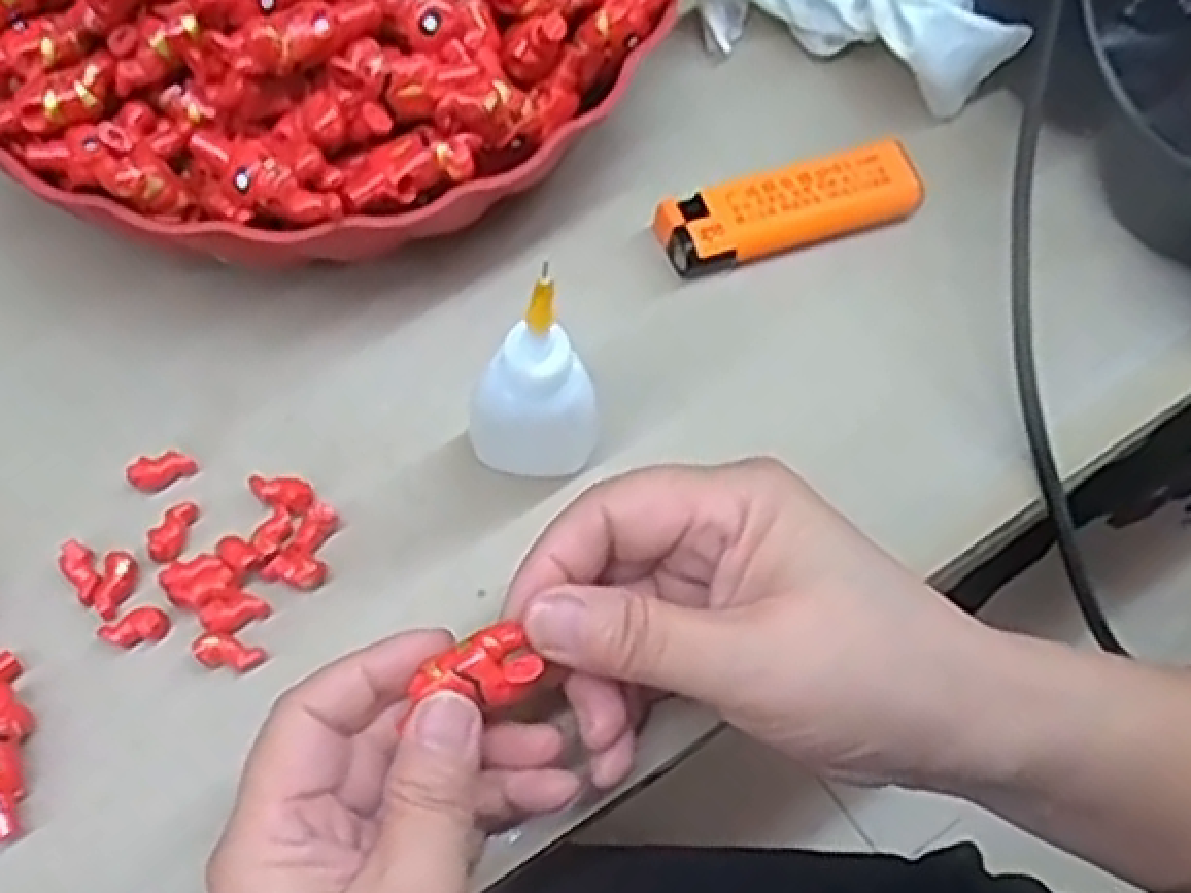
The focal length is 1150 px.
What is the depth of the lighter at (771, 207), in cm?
34.9
